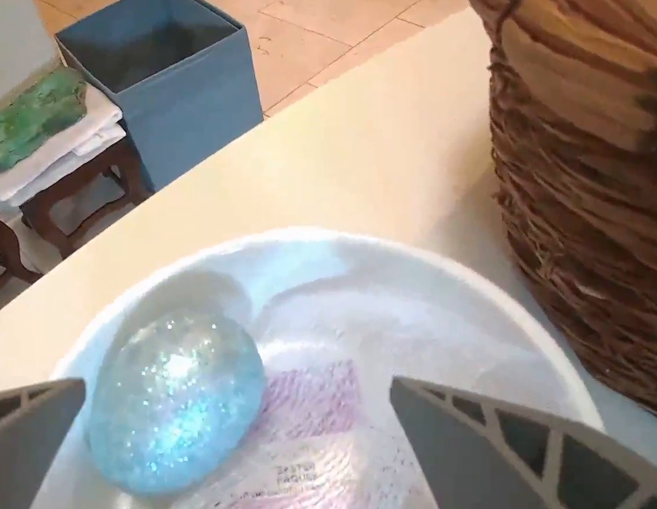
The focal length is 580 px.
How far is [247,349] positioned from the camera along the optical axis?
149 mm

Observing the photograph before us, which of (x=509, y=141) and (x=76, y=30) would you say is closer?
(x=509, y=141)

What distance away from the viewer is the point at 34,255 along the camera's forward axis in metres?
1.154

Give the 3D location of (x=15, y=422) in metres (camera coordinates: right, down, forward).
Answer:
(-0.052, 0.029, 0.090)

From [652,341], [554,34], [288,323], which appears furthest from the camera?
[288,323]

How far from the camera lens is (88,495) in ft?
0.475

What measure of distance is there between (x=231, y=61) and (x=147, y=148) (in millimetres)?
261

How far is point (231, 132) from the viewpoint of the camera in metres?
1.308

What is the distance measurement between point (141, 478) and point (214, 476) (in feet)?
0.089

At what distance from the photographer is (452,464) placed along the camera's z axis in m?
0.098

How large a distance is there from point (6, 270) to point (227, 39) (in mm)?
682

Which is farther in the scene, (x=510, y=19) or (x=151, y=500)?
(x=151, y=500)

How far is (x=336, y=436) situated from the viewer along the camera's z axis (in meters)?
0.167

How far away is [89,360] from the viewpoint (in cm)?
14.5

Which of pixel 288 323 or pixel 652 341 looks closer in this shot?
pixel 652 341

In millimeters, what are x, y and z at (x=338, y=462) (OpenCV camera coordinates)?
(4, 59, 164)

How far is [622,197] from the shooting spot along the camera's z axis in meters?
0.124

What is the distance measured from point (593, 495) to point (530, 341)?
63mm

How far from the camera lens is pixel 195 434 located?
0.139 m

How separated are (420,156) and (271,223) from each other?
0.072 metres

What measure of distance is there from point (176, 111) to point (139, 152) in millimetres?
117

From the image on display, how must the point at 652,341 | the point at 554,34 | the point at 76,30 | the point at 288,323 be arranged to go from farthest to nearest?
the point at 76,30
the point at 288,323
the point at 652,341
the point at 554,34

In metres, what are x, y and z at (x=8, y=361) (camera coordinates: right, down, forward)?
(-0.123, 0.043, 0.206)
